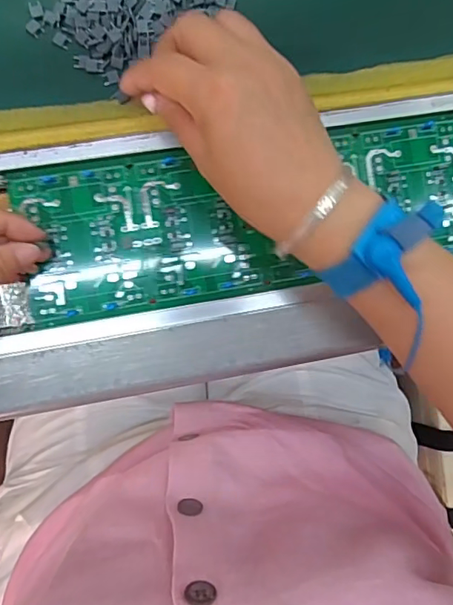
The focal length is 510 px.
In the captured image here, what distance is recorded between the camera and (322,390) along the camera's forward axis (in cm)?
48.3

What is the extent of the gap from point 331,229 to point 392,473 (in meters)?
0.255

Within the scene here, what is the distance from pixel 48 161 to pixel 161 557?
23.1 centimetres

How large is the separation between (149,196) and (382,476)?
0.277 meters

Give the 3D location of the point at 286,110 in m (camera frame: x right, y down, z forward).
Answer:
(0.028, -0.089, 0.237)

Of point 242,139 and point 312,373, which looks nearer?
point 242,139

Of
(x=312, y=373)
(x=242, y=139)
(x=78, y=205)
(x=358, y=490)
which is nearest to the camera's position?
(x=242, y=139)

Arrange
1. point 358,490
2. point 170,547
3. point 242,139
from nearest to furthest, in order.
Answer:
point 242,139
point 170,547
point 358,490

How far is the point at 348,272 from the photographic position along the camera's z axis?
0.250 m

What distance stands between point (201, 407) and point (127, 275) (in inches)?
4.80

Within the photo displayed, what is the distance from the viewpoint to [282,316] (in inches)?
12.61

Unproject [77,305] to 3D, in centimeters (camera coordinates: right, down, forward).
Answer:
(-9.1, 0.2, 31.7)

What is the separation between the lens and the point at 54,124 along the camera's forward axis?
30.0 cm

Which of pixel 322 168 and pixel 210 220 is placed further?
pixel 210 220

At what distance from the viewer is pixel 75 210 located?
31.2cm

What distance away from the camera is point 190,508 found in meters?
0.302

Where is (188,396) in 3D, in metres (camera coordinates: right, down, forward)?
(-0.038, 0.095, 0.527)

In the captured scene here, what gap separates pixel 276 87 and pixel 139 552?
0.798ft

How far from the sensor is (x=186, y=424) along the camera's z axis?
0.373 meters

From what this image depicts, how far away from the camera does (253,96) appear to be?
0.230 metres

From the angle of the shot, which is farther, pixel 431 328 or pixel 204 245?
pixel 204 245

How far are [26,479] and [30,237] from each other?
267 millimetres

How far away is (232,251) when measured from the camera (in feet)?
1.068
